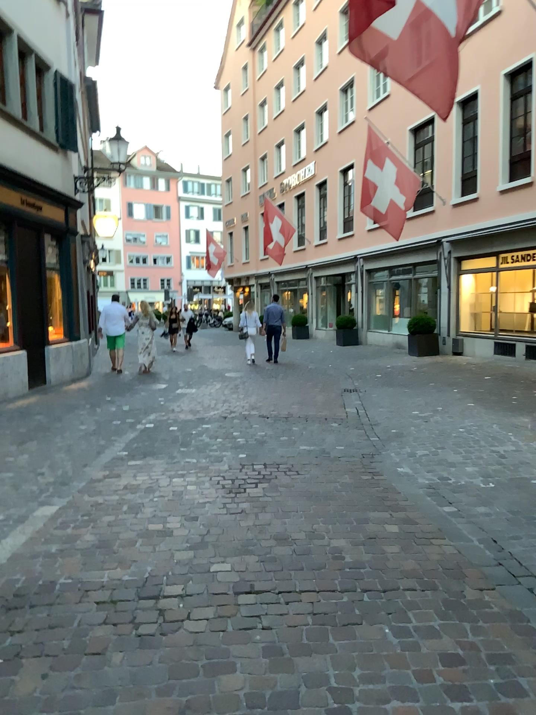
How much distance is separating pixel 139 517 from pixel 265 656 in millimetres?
1812

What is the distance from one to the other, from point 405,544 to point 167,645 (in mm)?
1562

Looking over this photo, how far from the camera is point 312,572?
3045 millimetres

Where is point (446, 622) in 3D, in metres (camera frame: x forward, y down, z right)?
(2.55, 1.17, 0.77)

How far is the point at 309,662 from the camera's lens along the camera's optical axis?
226 cm

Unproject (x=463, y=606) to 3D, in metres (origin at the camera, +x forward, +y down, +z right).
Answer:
(2.70, 1.16, 0.89)

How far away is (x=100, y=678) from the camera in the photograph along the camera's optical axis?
2211 mm

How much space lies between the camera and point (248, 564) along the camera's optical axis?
3160 millimetres

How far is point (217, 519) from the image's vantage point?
384 centimetres

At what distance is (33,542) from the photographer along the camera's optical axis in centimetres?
357

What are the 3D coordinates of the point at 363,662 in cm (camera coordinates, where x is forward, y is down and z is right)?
(226, 119, 36)

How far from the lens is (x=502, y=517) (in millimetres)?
3848

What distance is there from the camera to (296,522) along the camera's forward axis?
378 cm

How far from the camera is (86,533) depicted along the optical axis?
3.65m
